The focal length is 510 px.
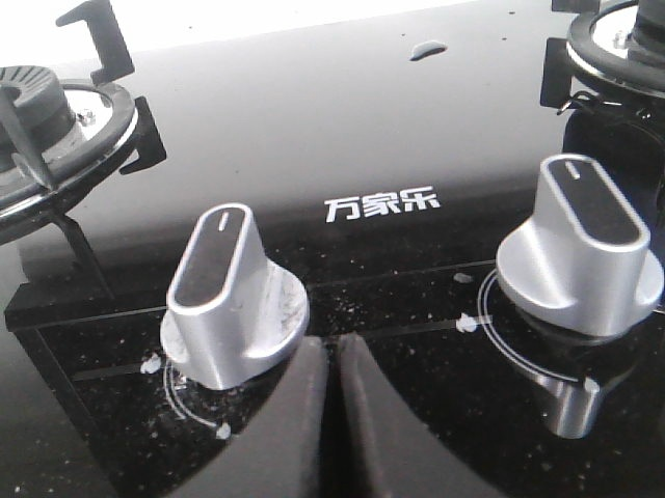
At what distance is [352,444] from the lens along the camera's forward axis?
3.11 inches

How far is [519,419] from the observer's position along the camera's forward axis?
0.13 metres

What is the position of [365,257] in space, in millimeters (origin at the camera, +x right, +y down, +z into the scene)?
(12, 11, 192)

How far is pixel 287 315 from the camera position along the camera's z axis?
0.15m

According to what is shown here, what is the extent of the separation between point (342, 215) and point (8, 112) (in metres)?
0.16

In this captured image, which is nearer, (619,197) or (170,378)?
(619,197)

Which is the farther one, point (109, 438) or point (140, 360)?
point (140, 360)

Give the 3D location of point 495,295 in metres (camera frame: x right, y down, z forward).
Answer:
(0.053, 0.022, 0.169)

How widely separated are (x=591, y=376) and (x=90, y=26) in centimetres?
33.4

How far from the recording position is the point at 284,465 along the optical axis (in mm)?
67

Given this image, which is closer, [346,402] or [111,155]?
[346,402]

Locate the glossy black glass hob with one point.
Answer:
(343, 136)

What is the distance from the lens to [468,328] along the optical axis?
6.27 inches

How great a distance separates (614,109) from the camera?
25.4 centimetres

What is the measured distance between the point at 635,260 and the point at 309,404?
0.288 ft

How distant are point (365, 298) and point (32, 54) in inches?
19.20

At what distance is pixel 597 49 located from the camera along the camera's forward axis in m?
0.29

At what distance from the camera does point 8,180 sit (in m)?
0.26
